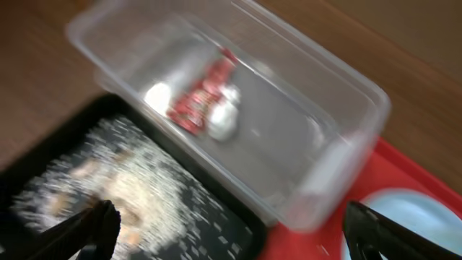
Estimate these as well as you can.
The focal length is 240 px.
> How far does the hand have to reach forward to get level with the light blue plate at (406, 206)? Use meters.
0.163
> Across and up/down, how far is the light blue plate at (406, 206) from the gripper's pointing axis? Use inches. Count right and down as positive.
9.2, 6.1
